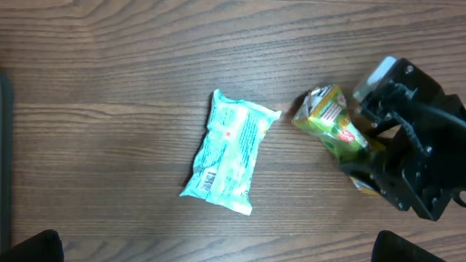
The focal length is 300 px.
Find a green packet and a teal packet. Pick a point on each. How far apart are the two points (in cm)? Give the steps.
Green packet: pixel (321, 118), depth ~ 29.5 cm
Teal packet: pixel (240, 120), depth ~ 32.6 cm
Gap across the image ~ 7.8 cm
Depth gap = 32.6 - 29.5 = 3.1 cm
Total distance = sqrt(gap across the image**2 + depth gap**2) = sqrt(7.8**2 + 3.1**2) = 8.4 cm
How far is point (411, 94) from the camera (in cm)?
23.6
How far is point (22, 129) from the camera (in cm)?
33.8
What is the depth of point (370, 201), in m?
0.371
